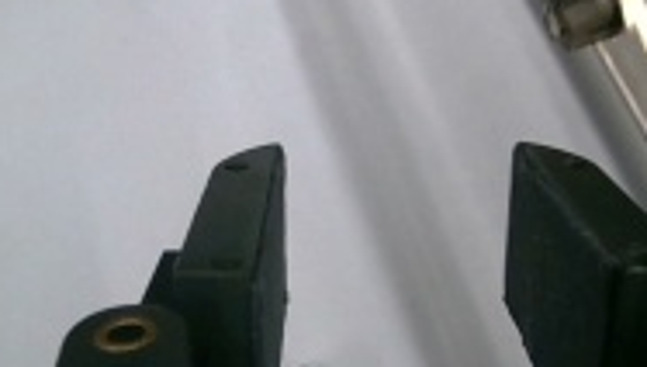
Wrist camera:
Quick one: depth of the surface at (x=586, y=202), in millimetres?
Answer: 83
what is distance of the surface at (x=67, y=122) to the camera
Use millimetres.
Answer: 223
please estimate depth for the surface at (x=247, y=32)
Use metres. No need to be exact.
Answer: 0.23
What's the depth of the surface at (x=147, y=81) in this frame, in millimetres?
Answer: 226
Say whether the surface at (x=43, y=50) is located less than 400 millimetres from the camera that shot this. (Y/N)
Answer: Y
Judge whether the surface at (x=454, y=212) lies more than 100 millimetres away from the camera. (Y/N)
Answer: Y
